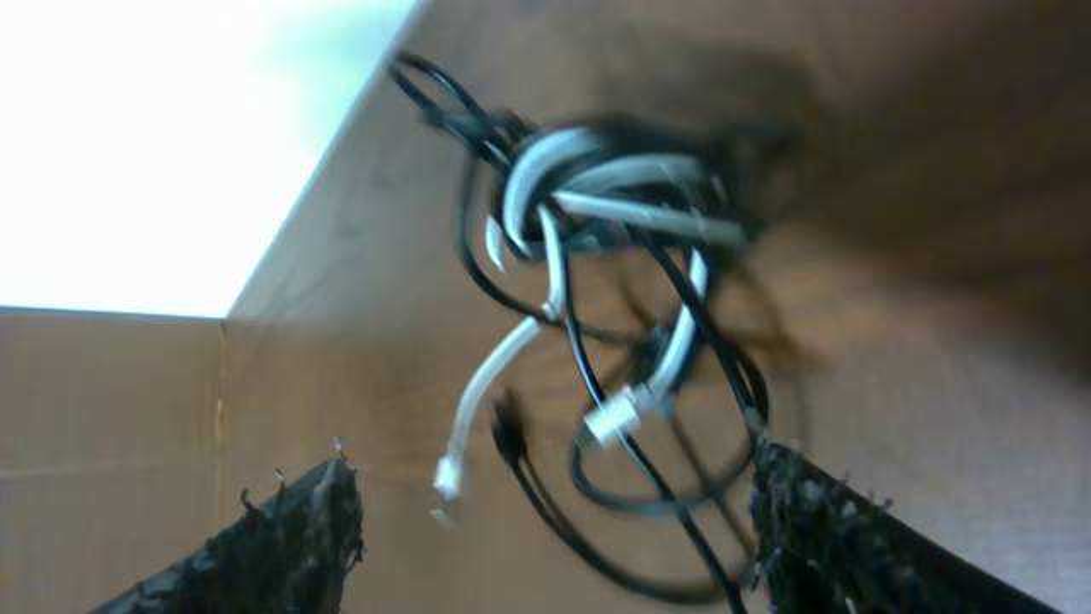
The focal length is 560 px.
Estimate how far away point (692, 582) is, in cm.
20.5
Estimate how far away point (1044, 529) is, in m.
0.133
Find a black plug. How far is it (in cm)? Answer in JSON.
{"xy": [508, 428], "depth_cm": 29.7}
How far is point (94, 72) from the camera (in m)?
0.436
